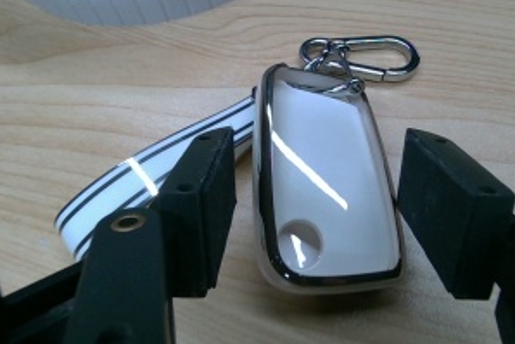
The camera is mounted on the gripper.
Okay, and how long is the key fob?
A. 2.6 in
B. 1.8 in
A. 2.6 in

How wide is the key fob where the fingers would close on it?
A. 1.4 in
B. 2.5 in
A. 1.4 in

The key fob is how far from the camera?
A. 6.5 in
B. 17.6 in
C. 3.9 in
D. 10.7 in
C. 3.9 in

